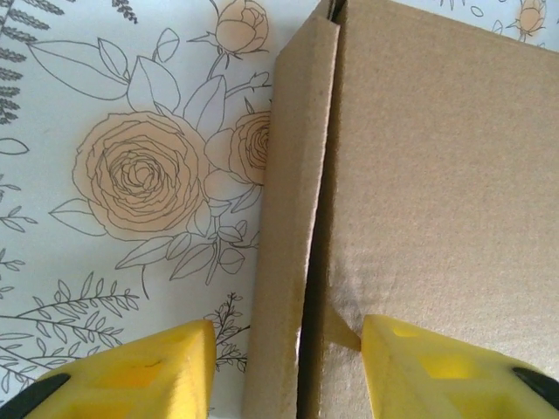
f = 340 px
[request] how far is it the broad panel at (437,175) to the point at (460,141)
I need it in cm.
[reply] Approximately 1.4cm.
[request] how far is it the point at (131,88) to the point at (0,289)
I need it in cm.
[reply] Approximately 7.0cm.
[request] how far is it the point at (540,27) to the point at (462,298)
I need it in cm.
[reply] Approximately 14.1cm.
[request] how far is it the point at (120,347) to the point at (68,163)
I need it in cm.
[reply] Approximately 5.7cm.
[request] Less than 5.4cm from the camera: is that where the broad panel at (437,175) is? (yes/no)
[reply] no
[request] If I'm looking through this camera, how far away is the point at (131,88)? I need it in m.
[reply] Close to 0.102m.
